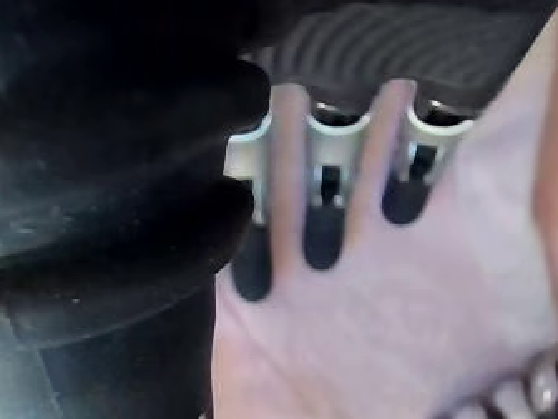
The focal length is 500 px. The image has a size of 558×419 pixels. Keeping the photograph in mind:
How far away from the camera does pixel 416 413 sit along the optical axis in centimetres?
22.7

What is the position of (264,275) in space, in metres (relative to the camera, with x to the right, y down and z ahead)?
(-0.005, 0.025, 0.188)

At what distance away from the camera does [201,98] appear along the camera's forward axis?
0.058 m

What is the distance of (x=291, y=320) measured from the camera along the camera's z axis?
20.5cm

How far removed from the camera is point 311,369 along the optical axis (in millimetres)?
217

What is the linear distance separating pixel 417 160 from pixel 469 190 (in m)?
0.047

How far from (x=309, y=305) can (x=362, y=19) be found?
0.141 meters

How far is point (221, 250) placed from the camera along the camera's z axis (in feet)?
0.225

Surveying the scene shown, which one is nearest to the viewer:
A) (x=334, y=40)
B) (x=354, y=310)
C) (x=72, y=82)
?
(x=72, y=82)

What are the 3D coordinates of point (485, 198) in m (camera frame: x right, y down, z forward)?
(0.080, -0.004, 0.193)

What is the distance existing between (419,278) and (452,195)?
0.123 feet

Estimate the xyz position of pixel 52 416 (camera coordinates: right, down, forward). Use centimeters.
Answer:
(-3.1, 2.8, 6.5)

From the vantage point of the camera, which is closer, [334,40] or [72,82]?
[72,82]

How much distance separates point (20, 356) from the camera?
2.35 inches

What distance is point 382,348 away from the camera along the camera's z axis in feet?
0.707

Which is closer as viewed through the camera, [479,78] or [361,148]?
[479,78]

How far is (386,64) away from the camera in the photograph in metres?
0.093

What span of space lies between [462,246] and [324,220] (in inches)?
2.54

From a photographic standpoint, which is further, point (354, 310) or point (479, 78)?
point (354, 310)

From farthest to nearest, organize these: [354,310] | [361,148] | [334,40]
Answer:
[354,310] → [361,148] → [334,40]

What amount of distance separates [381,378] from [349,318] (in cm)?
3.7

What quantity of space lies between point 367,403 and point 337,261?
7.9cm

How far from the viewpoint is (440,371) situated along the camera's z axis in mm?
220
